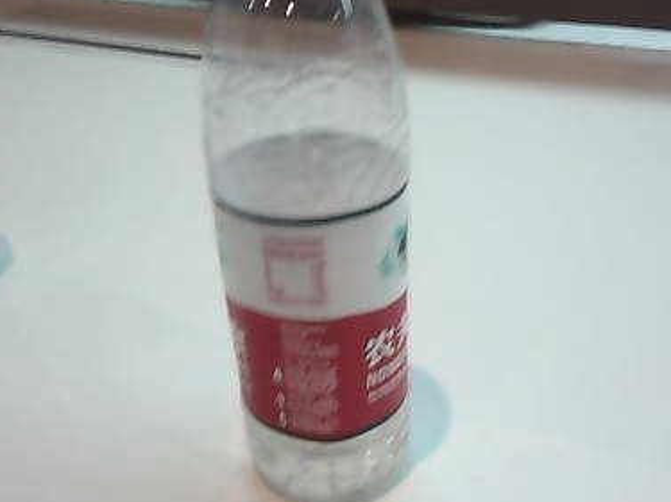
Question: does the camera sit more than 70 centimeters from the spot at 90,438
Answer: No.

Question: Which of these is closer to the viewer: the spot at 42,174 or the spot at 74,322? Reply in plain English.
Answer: Checking the spot at 42,174 against the spot at 74,322, the one with less depth is the spot at 74,322.

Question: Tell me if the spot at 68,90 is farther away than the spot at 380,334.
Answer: Yes.

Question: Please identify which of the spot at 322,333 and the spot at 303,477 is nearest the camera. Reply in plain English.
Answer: Of the spot at 322,333 and the spot at 303,477, the shallower in depth is the spot at 322,333.

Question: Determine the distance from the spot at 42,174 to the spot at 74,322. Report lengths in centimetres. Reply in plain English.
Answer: The distance from the spot at 42,174 to the spot at 74,322 is 17.8 centimeters.

